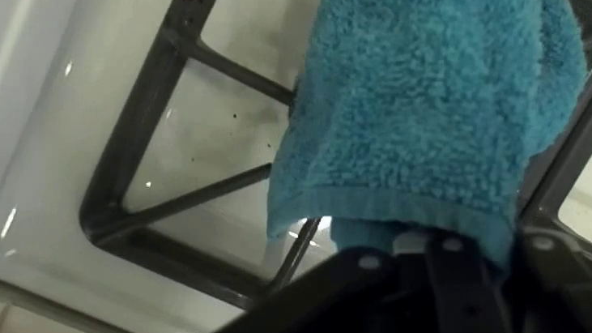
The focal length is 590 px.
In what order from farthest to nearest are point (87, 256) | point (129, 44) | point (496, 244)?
1. point (87, 256)
2. point (129, 44)
3. point (496, 244)

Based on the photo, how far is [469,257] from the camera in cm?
12.0

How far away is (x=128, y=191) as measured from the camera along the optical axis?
35.7cm

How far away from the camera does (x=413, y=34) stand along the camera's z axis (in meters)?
0.138

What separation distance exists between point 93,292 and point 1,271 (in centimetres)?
5.3

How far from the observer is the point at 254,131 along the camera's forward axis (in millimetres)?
346

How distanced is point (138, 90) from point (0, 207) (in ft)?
0.345

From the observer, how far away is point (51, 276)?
1.207ft

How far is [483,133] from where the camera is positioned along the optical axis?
13.0 cm

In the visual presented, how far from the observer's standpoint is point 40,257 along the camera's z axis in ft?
1.198

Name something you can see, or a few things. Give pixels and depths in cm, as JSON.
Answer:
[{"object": "cloth", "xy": [425, 63], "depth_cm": 13.5}, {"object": "grate", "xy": [141, 112], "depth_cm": 34.3}]

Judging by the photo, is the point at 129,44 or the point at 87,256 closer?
the point at 129,44

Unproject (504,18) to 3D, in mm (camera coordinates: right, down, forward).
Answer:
(49, -35, 135)

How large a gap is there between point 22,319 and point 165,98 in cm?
15.8

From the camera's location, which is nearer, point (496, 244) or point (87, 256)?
point (496, 244)

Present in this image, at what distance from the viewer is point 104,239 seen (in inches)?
14.16

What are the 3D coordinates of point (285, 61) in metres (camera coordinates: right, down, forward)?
(-0.006, -0.059, 0.338)
